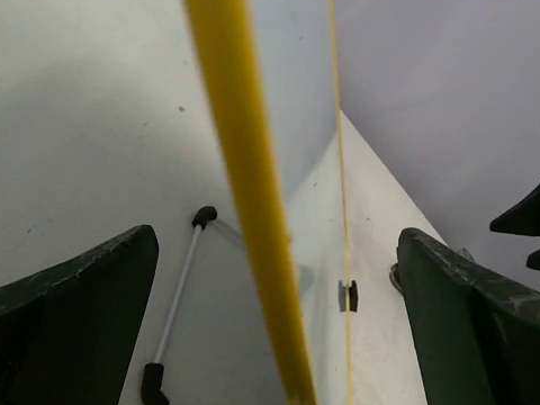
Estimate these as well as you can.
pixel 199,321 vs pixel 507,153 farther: pixel 507,153
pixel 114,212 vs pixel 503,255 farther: pixel 503,255
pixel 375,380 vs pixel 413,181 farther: pixel 413,181
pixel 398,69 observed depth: 74.3 cm
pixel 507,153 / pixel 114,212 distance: 71.0 cm
